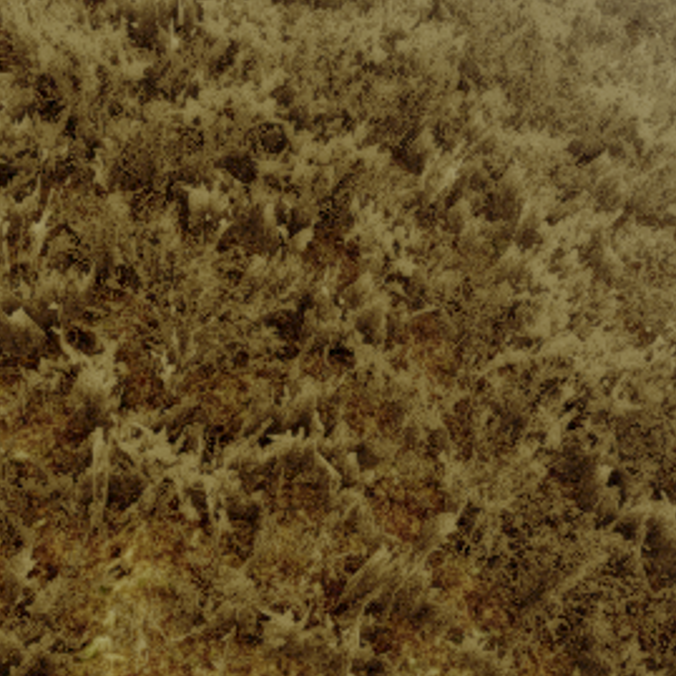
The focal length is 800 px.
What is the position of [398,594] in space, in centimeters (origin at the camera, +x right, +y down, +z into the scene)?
(28, 103, 347)

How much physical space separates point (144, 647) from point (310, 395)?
110 cm

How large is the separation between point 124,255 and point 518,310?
6.66 feet

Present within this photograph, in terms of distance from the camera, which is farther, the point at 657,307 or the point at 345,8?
the point at 345,8

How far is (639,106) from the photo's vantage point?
533cm

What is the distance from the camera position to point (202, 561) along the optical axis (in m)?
3.23

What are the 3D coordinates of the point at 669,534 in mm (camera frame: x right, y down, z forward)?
(1619, 945, 3836)

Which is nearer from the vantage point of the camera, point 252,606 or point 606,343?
point 252,606

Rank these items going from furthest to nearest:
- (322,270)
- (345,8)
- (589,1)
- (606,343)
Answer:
1. (589,1)
2. (345,8)
3. (322,270)
4. (606,343)

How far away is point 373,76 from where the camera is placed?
5205mm

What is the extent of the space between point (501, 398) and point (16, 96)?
287 cm

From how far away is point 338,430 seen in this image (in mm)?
3700

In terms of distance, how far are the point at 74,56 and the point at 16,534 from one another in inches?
104

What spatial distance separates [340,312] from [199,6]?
2742 millimetres

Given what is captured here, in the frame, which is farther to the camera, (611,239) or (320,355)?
(611,239)

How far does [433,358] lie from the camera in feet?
14.3

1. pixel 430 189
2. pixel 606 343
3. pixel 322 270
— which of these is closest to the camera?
pixel 606 343

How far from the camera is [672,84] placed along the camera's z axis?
19.9ft

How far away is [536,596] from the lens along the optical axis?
360cm

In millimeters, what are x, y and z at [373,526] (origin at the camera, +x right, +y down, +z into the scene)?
(178, 778, 3574)

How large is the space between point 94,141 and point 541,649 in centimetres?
330

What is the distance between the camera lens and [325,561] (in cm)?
358

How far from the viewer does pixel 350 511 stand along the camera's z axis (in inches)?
141
